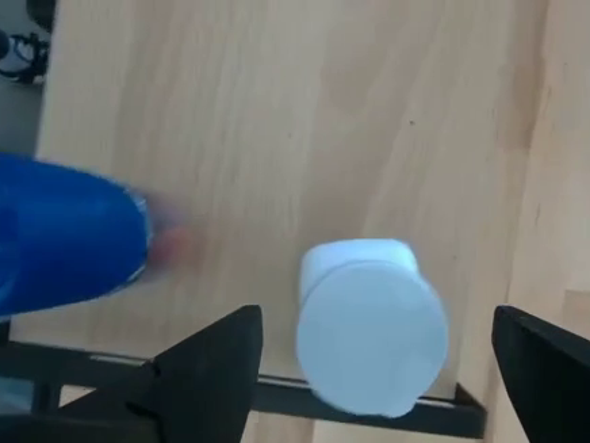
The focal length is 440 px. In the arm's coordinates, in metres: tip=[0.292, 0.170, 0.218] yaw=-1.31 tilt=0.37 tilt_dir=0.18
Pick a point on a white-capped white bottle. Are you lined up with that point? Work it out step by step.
White-capped white bottle: pixel (370, 336)
Where the gripper would land: (384, 321)
Offset right in the image ≈ -0.004 m
Offset up in the image ≈ -0.003 m
Image right, in the arm's axes = (cos(yaw), sin(yaw)) = (cos(-1.31), sin(-1.31)) = (0.258, -0.966)
Image up, in the arm's axes = (-sin(yaw), cos(yaw)) = (0.966, 0.258)
Move = offset right · image right + offset up · image up = -0.004 · (0.258, -0.966) + (-0.003) · (0.966, 0.258) = (-0.004, 0.003) m
Target = tip + move = (0.292, 0.170) + (-0.004, 0.003) = (0.288, 0.173) m
Distance to move = √((-0.004)² + 0.003²) = 0.005 m
Lined up (within 0.02 m)? 0.005 < 0.02, so yes
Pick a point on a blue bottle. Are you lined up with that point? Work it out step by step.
Blue bottle: pixel (29, 251)
Where the gripper would land: (384, 321)
Offset right in the image ≈ -0.081 m
Offset up in the image ≈ 0.018 m
Image right, in the arm's axes = (cos(yaw), sin(yaw)) = (cos(-1.31), sin(-1.31)) = (0.258, -0.966)
Image up, in the arm's axes = (-sin(yaw), cos(yaw)) = (0.966, 0.258)
Move = offset right · image right + offset up · image up = -0.081 · (0.258, -0.966) + 0.018 · (0.966, 0.258) = (-0.004, 0.083) m
Target = tip + move = (0.292, 0.170) + (-0.004, 0.083) = (0.288, 0.253) m
Distance to move = √((-0.004)² + 0.083²) = 0.083 m
Lined up (within 0.02 m)? 0.083 ≥ 0.02, so no
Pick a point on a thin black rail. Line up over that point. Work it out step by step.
Thin black rail: pixel (282, 397)
Where the gripper would land: (384, 321)
Offset right in the image ≈ -0.031 m
Offset up in the image ≈ -0.036 m
Image right, in the arm's axes = (cos(yaw), sin(yaw)) = (cos(-1.31), sin(-1.31)) = (0.258, -0.966)
Image up, in the arm's axes = (-sin(yaw), cos(yaw)) = (0.966, 0.258)
Move = offset right · image right + offset up · image up = -0.031 · (0.258, -0.966) + (-0.036) · (0.966, 0.258) = (-0.043, 0.021) m
Target = tip + move = (0.292, 0.170) + (-0.043, 0.021) = (0.249, 0.191) m
Distance to move = √((-0.043)² + 0.021²) = 0.048 m
Already lined up (within 0.02 m)? 0.048 ≥ 0.02, so no
